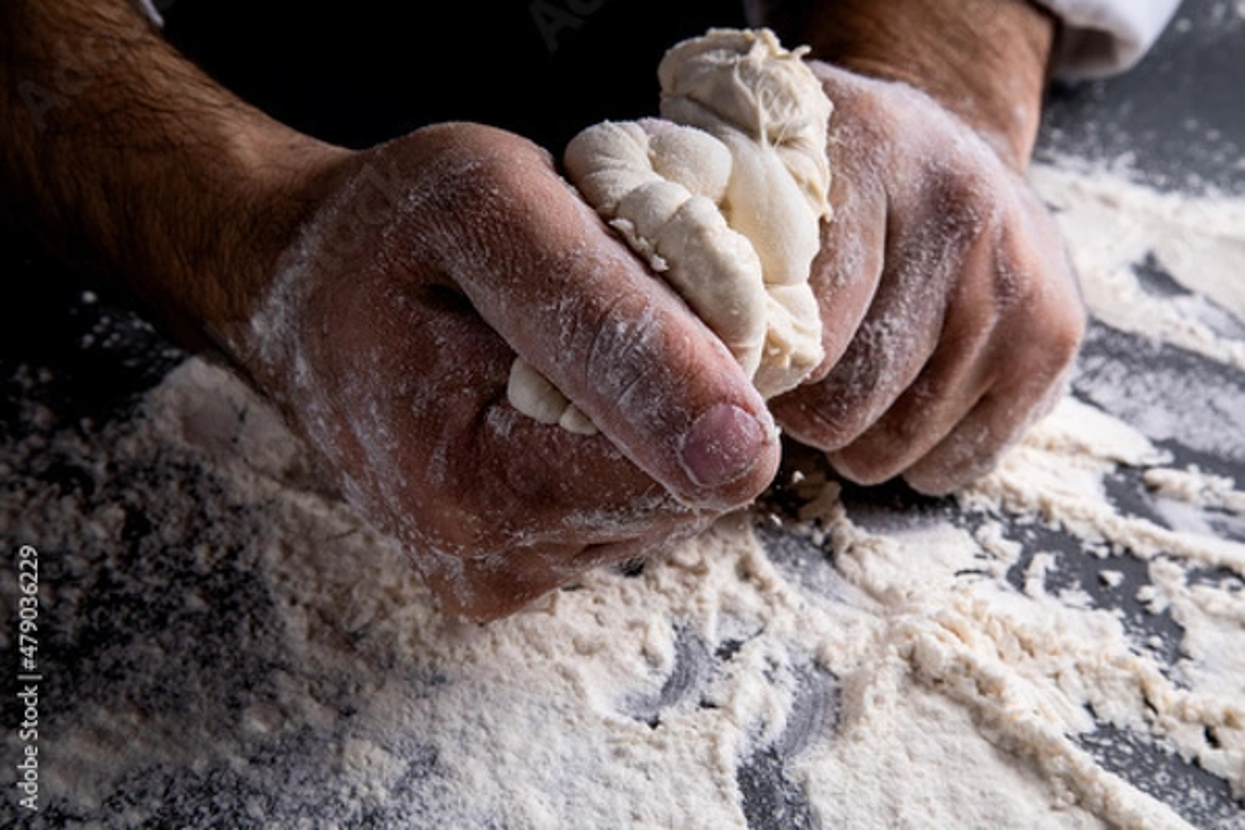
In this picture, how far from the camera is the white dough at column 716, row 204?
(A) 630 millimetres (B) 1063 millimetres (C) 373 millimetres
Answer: C
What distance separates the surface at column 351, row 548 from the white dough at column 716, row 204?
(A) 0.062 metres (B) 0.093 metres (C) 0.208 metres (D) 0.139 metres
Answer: D
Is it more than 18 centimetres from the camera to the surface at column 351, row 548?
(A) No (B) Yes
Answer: B
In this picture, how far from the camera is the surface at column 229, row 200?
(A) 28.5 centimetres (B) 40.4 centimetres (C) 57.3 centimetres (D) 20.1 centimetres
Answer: B
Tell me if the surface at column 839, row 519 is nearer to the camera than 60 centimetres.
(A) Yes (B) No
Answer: A
